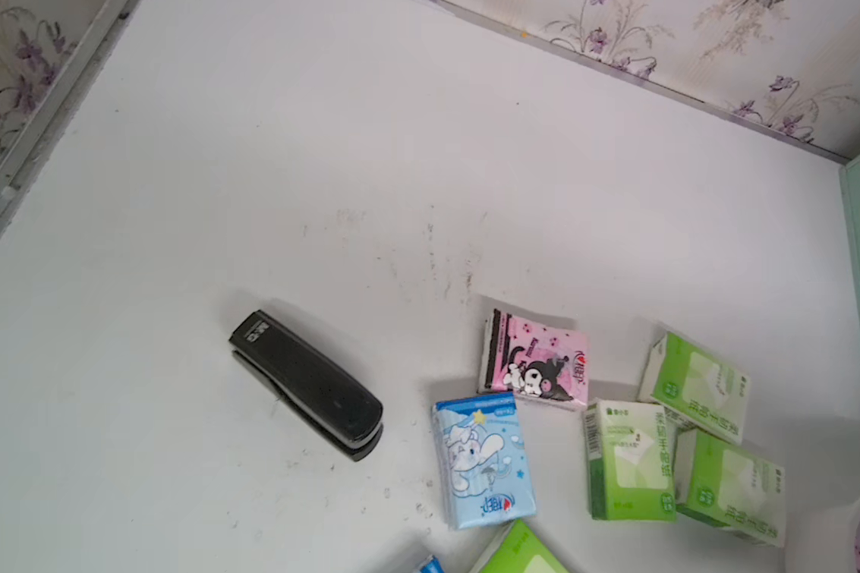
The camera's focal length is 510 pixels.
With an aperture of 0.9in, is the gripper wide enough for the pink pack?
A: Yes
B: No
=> B: No
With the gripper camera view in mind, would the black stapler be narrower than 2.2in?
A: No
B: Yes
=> B: Yes
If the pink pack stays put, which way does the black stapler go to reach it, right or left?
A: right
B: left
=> A: right
